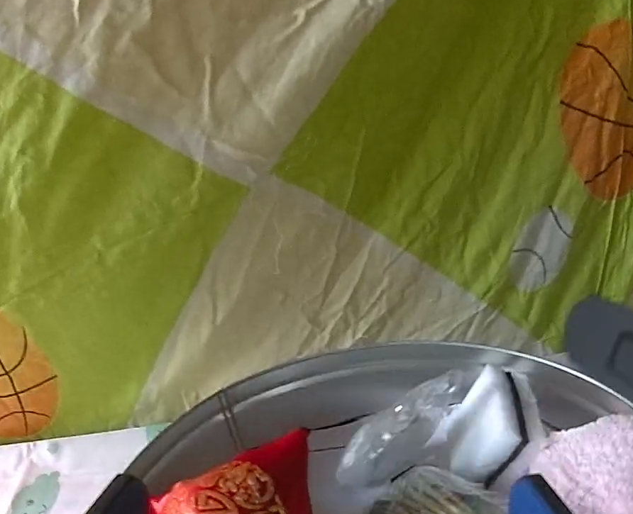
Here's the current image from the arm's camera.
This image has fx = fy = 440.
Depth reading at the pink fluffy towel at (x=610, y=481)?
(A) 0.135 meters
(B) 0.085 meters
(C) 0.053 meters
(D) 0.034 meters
A

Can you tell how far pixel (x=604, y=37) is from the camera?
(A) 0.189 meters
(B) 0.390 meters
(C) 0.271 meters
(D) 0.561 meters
C

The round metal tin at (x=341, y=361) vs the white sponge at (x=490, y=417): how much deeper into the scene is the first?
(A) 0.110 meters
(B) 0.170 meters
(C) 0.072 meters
C

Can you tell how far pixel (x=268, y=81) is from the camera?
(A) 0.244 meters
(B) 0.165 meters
A

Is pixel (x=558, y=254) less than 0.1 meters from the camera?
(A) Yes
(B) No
B

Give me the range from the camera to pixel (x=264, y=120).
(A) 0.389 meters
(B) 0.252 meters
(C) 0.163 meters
B

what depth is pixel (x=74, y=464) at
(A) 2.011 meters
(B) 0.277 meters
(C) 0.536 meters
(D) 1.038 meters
B

